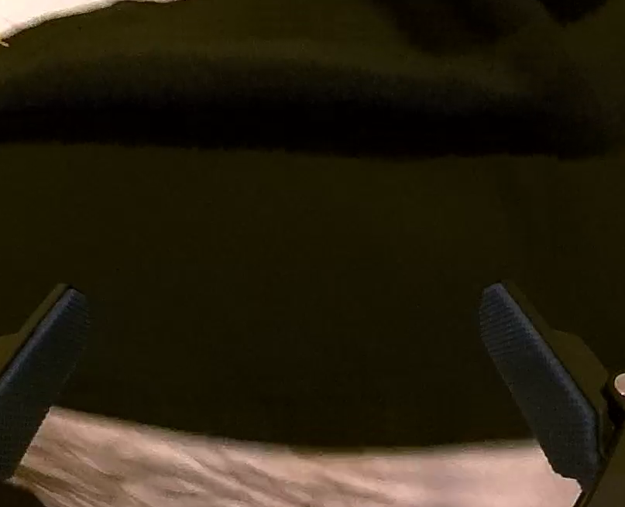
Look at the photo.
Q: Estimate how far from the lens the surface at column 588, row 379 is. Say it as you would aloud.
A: Three inches.
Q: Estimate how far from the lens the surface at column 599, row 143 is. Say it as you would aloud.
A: Eight inches.
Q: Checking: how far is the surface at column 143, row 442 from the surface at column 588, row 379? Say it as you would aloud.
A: Six inches.
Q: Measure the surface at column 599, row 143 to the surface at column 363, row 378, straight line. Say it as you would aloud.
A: Six inches.
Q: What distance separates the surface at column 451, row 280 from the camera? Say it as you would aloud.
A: Seven inches.
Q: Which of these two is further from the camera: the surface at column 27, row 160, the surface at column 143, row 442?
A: The surface at column 27, row 160.
